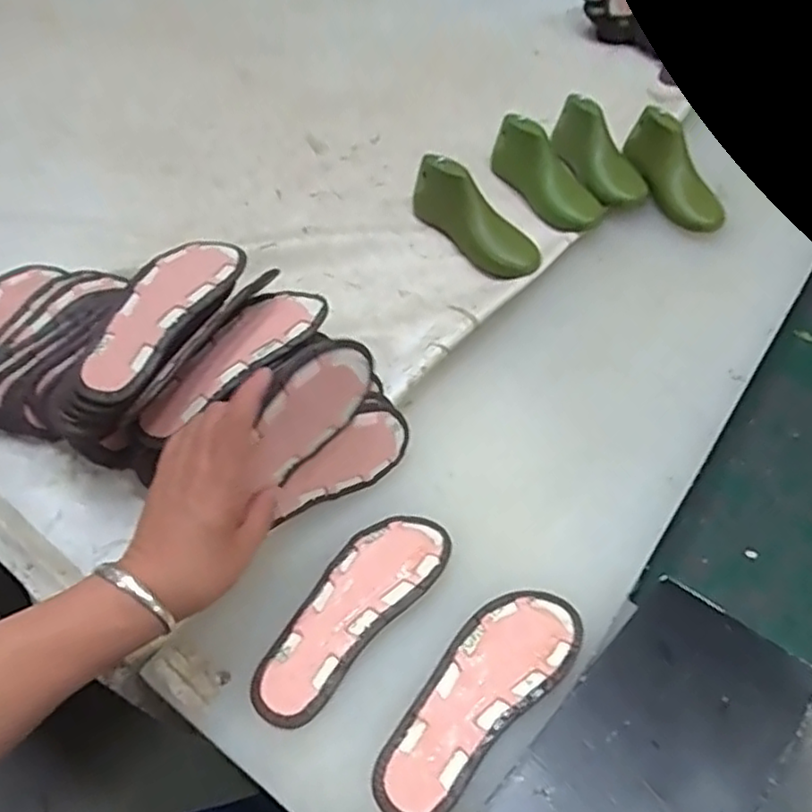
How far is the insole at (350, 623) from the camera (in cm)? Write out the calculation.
Edge pixels: (429, 520), (258, 713)
True size ≈ 18.2 cm
Size in the image = √((429 - 258)² + (713 - 520)²) = 258 px
Focal length ≈ 690 px
Distance from the camera = focal length · true size / size in the image = 690 · 18.2 / 258 = 48.7 cm
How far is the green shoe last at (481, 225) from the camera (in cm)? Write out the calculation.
Edge pixels: (421, 159), (534, 272)
True size ≈ 17.0 cm
Size in the image = √((534 - 421)² + (272 - 159)²) = 160 px
Distance from the camera = focal length · true size / size in the image = 690 · 17.0 / 160 = 73.3 cm
